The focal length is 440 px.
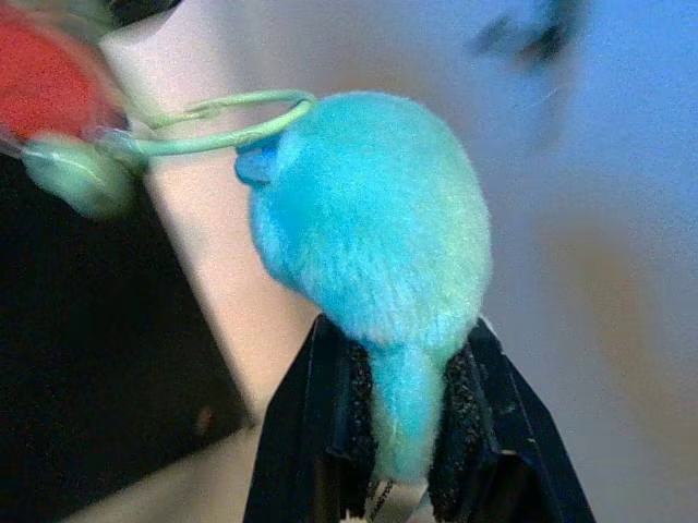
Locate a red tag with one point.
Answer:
(49, 81)

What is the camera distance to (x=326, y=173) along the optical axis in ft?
0.27

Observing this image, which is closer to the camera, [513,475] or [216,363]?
[513,475]

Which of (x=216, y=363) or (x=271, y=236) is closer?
(x=271, y=236)

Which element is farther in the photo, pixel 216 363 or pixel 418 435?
pixel 216 363

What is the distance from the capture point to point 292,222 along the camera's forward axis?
3.32 inches

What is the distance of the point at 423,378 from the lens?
0.07 meters

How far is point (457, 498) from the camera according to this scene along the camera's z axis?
0.07 m

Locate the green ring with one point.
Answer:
(207,120)

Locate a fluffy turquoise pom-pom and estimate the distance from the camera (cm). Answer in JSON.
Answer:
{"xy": [371, 219], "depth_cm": 7.7}

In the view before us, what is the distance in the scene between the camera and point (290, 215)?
85 millimetres

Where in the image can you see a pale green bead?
[76, 175]

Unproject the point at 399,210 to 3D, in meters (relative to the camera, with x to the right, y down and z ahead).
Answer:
(0.009, -0.008, 0.077)

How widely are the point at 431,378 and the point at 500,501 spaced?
21mm

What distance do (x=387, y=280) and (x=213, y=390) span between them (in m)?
0.87

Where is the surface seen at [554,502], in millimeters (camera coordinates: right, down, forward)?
(29, 35, 62)

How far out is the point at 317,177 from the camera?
8.3cm

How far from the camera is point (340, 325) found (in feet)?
0.26

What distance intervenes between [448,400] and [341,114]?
58 millimetres

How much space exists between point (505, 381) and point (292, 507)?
1.53 inches

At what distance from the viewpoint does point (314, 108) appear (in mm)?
95
